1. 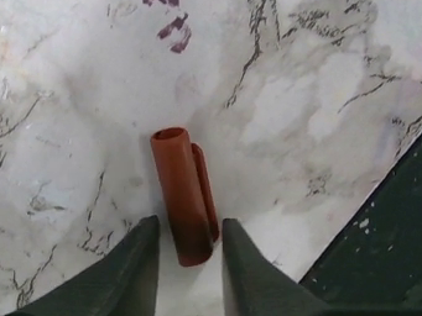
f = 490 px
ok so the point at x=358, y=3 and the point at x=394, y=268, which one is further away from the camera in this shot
the point at x=394, y=268
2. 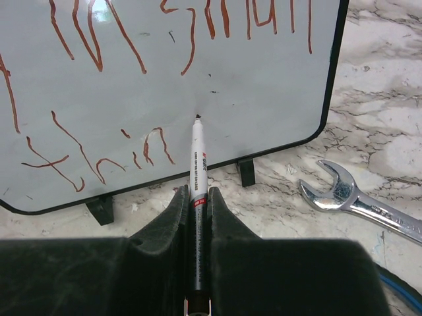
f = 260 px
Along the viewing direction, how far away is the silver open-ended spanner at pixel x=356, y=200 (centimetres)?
about 23.3 cm
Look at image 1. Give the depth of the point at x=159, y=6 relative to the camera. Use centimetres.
about 12.7 cm
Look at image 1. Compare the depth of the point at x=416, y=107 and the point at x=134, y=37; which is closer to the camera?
the point at x=134, y=37
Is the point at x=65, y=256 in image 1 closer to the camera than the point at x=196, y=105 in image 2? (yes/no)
yes
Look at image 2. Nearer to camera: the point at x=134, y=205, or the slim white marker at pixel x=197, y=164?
the slim white marker at pixel x=197, y=164
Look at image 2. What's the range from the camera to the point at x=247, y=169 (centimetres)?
about 23.6 cm
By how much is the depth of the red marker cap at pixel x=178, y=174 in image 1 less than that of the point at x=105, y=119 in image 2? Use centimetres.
4.8 cm
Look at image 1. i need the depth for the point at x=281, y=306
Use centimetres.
about 8.0 cm
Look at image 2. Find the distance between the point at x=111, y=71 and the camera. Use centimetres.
about 15.8 cm
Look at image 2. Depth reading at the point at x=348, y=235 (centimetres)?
about 23.1 cm
